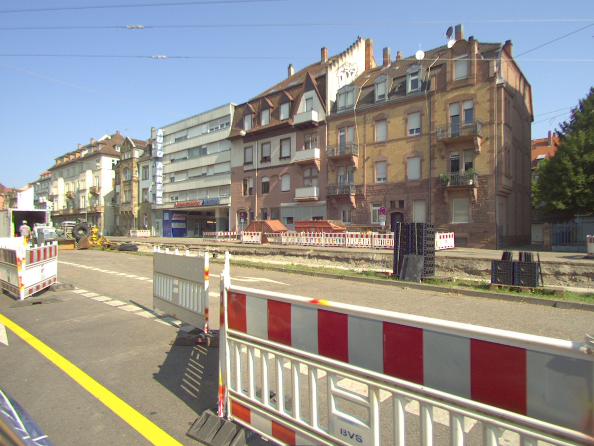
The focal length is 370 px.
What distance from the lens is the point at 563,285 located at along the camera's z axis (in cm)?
724

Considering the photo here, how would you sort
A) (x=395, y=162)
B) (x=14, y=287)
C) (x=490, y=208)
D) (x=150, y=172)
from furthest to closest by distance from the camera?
1. (x=150, y=172)
2. (x=395, y=162)
3. (x=490, y=208)
4. (x=14, y=287)

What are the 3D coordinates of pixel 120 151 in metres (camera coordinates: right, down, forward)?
(-30.02, -11.75, 63.50)

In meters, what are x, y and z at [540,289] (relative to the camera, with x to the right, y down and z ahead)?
(4.47, 1.19, 6.72)

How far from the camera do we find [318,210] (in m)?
35.5

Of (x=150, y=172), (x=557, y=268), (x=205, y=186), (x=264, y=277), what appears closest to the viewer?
(x=264, y=277)

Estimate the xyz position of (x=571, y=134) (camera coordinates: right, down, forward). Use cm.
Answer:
(3351, -1053, 4464)

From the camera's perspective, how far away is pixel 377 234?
28.8 metres

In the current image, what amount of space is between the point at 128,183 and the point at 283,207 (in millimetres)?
35096

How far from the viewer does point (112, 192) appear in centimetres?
7324

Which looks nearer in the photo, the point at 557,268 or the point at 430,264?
the point at 430,264

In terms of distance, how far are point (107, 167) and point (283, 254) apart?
207ft

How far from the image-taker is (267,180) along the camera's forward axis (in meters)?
40.6

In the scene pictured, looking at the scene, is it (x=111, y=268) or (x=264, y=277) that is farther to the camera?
(x=111, y=268)

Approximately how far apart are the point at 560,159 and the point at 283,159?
30.9 m

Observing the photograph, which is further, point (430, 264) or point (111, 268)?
point (111, 268)

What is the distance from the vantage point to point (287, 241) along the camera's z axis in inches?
1204

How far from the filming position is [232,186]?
145 ft

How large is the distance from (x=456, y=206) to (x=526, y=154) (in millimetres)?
12034

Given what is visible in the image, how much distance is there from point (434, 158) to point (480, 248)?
23.7ft

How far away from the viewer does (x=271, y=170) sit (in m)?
39.8

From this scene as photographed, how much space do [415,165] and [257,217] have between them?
61.8 feet

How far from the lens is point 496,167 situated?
2508 cm
